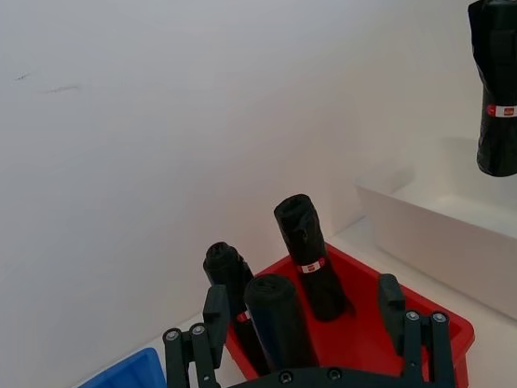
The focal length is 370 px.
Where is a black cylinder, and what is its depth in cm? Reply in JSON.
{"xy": [278, 321], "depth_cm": 27.1}
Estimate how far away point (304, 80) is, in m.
0.56
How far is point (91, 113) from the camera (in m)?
0.43
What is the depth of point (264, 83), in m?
0.53
